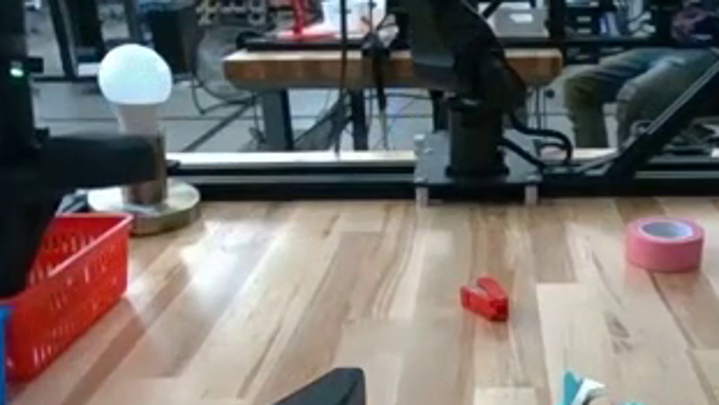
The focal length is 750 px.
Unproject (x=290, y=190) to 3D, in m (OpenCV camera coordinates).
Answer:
(-0.066, -0.010, 0.786)

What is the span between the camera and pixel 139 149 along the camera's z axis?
1.559 feet

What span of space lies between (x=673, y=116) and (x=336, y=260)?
0.355m

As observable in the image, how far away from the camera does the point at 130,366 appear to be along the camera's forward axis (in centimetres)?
48.8

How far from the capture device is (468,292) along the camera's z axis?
524 millimetres

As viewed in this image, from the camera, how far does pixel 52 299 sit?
1.619 feet

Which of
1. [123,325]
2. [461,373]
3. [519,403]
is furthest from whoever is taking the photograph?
[123,325]

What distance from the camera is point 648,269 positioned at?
1.824ft

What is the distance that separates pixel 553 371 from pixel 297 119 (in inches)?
61.09

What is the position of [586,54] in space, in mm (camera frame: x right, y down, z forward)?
(622, -407, 2040)

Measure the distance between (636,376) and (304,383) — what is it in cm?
19.9

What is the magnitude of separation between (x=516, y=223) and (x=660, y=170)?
6.92 inches

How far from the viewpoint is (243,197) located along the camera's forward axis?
79.3 cm

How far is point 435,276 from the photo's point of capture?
580 millimetres

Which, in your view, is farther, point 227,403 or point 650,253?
point 650,253

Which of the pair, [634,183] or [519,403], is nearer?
[519,403]

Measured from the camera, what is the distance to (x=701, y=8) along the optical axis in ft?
5.959

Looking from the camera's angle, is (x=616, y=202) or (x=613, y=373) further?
(x=616, y=202)

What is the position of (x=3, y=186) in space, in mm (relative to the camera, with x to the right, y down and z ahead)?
(-190, -7, 449)

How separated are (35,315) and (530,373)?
29.7 cm

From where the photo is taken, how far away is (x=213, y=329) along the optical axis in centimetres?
52.6

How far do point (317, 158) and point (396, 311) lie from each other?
14.13 inches

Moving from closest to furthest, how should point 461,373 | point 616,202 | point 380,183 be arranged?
point 461,373, point 616,202, point 380,183
